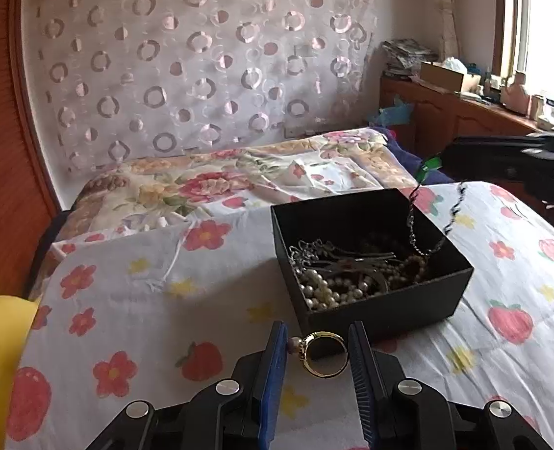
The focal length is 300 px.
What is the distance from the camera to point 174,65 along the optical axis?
5.330 ft

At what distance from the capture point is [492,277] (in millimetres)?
241

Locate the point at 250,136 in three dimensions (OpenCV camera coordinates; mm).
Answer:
(-194, -614, 2023)

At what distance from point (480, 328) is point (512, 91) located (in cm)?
163.9

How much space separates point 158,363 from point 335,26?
2.115m

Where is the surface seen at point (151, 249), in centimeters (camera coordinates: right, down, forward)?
(-14.5, 2.5, 32.7)

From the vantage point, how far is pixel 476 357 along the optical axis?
175 mm

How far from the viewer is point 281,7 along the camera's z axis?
1565 millimetres

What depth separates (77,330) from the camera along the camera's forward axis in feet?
0.768

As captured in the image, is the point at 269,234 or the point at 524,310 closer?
the point at 524,310

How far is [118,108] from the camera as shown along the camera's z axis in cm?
165.5

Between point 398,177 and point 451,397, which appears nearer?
point 451,397

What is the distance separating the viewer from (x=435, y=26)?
1599 millimetres

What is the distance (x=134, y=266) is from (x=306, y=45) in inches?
75.51

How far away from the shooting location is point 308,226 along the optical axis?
0.281 m

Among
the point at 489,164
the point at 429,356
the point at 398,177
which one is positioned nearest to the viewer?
the point at 489,164

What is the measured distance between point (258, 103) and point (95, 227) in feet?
4.647

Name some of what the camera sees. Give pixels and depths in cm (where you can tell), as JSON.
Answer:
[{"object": "gold ring", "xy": [324, 354]}, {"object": "wooden cabinet", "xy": [457, 113], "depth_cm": 137.5}, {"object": "dark chain", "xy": [413, 224]}, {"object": "black open box", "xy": [437, 287], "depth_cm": 17.9}, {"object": "floral quilt", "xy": [231, 182], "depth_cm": 106.9}]
